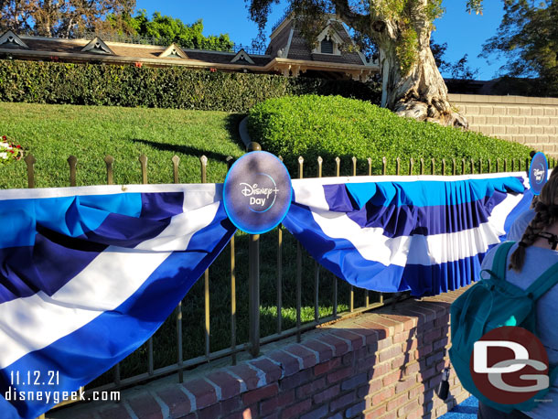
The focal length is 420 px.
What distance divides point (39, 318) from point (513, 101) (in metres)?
17.3

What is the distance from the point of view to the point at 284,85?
16750 millimetres

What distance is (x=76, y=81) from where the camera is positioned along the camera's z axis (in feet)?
46.1

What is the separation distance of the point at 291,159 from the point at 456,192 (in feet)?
16.1

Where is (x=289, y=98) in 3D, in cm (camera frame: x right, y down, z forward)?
(33, -350, 1306)

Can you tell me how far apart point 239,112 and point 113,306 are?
13.7 meters

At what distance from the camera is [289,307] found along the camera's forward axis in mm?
3832

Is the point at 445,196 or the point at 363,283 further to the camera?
the point at 445,196

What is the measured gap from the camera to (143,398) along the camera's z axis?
223 centimetres

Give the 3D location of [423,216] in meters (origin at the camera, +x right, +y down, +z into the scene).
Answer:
(1.25, 0.06, 3.57)

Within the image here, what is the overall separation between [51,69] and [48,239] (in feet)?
47.4

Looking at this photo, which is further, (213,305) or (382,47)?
(382,47)

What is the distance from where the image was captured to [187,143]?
32.0ft

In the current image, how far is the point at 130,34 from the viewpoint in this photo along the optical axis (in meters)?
34.9

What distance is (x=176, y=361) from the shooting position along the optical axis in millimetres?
2779

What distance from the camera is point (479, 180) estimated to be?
4211 millimetres

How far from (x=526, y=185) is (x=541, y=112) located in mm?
13304

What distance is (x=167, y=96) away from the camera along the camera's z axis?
1522cm

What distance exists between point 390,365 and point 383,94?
13582 millimetres

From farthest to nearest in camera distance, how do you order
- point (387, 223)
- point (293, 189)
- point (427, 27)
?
1. point (427, 27)
2. point (387, 223)
3. point (293, 189)

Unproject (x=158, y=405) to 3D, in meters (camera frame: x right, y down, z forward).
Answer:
(-0.63, 1.02, 2.16)

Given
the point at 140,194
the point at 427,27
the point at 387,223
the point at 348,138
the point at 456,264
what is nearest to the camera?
the point at 140,194

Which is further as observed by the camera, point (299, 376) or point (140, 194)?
point (299, 376)
